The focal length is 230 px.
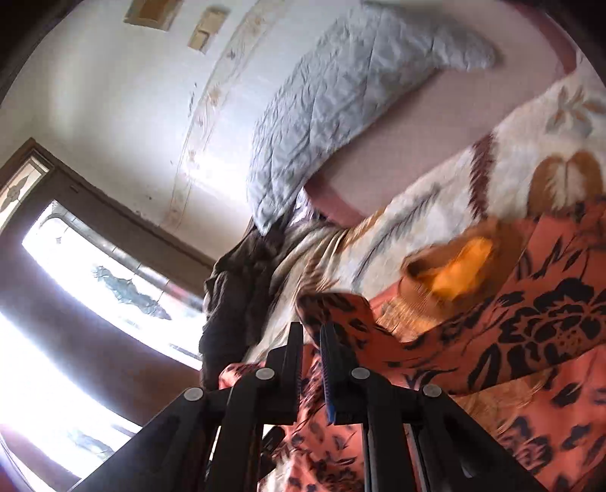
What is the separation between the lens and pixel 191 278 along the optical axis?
45.18 inches

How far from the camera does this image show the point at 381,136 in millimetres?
365

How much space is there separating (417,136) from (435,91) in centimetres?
9.6

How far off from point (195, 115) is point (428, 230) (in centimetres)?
87.8

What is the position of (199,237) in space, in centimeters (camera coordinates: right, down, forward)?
(-62.4, -17.1, 123.9)

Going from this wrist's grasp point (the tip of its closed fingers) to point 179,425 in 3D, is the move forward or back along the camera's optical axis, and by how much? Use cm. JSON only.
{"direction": "back", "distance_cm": 8.0}

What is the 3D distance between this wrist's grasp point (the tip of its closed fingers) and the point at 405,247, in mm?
235

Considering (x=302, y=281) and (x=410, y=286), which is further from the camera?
(x=302, y=281)

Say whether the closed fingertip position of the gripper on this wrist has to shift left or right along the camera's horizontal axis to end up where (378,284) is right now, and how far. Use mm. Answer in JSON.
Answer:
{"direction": "right", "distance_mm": 100}

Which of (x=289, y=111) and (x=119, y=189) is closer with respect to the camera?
(x=289, y=111)

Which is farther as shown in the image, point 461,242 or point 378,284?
point 378,284

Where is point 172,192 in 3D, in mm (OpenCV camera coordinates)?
(-692, -380, 1013)

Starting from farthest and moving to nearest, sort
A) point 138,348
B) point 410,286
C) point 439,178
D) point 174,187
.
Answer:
point 174,187 > point 138,348 > point 439,178 > point 410,286

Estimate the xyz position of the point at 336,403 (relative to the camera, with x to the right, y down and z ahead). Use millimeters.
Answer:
(10, 46, 69)

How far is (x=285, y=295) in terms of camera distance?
0.568m

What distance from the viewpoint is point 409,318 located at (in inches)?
9.24

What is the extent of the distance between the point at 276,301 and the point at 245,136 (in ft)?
1.947

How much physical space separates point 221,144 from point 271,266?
1.748ft

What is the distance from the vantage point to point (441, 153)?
33.8cm

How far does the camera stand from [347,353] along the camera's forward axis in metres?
0.094

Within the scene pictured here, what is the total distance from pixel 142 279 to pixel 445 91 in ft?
4.427

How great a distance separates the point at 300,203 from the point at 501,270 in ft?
1.865

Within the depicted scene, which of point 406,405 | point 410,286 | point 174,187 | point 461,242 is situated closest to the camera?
point 406,405

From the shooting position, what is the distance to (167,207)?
111.0 cm

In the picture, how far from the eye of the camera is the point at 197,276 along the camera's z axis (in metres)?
1.171

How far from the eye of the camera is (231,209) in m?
1.041

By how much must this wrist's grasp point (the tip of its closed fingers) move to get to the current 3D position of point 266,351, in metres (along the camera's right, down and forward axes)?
(-0.094, 0.155, 0.370)
